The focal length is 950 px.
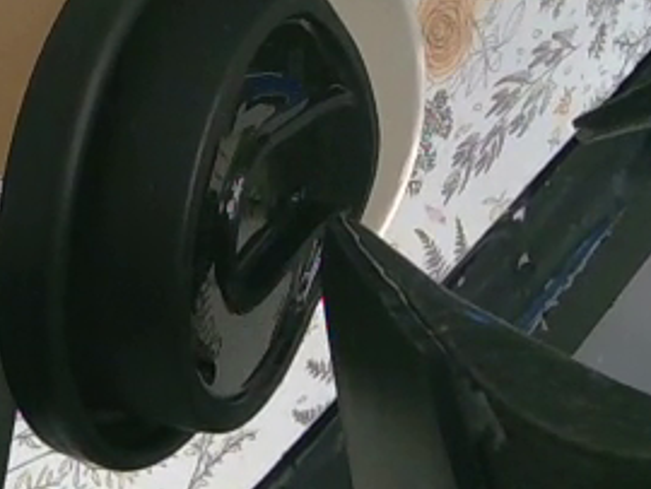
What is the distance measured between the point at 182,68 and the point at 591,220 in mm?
430

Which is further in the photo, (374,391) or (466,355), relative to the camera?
(374,391)

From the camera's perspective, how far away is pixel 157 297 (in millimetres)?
117

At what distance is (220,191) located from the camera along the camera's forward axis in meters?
0.125

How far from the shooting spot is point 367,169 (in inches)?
6.80

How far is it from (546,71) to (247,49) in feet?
1.108

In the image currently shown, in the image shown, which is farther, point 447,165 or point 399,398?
point 447,165

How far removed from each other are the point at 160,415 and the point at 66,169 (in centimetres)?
3.9

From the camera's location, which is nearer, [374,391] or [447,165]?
[374,391]

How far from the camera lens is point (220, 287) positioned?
0.433 feet

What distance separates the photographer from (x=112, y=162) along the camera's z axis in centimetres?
11.4

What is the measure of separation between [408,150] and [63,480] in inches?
6.34

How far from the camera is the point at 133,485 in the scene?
323 mm

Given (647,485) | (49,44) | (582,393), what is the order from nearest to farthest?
(647,485), (582,393), (49,44)

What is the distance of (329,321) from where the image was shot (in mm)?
147

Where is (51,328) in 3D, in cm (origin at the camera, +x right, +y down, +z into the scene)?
(-3.4, 1.1, 11.6)

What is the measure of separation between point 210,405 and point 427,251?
282 mm

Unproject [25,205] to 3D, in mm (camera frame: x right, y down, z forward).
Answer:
(-36, -4, 112)

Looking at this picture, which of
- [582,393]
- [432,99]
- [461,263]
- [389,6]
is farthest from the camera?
[461,263]

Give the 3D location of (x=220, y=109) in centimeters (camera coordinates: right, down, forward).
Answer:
(-1.3, -1.7, 11.6)

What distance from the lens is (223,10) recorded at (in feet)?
0.398

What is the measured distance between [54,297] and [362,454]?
43 millimetres

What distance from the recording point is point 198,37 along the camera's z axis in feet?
0.387
